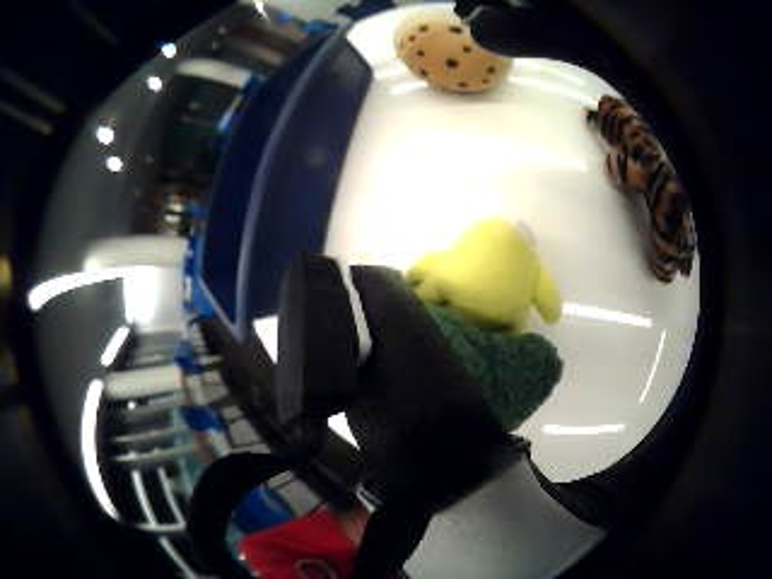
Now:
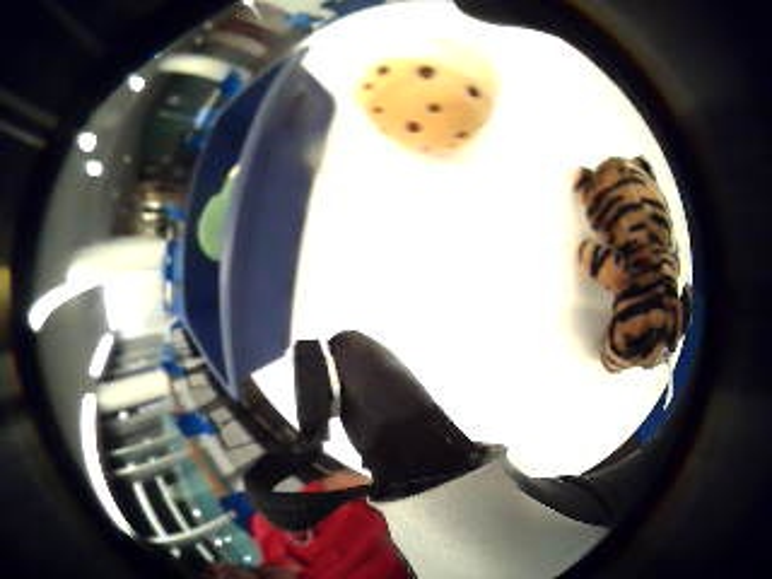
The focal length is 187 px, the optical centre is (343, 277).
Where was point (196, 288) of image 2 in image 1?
[216, 253]
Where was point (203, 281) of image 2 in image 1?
[224, 245]
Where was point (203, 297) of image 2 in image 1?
[225, 260]
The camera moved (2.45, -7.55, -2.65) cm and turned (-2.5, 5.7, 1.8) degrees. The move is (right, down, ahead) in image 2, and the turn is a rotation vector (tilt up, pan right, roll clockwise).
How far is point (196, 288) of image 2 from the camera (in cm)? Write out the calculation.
Same point in image 1: (216, 253)
Lens distortion: too large to triangulate
Depth by eye ~ 29.3 cm
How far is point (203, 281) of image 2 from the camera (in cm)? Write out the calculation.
Same point in image 1: (224, 245)
Lens distortion: too large to triangulate
Depth by eye ~ 30.0 cm
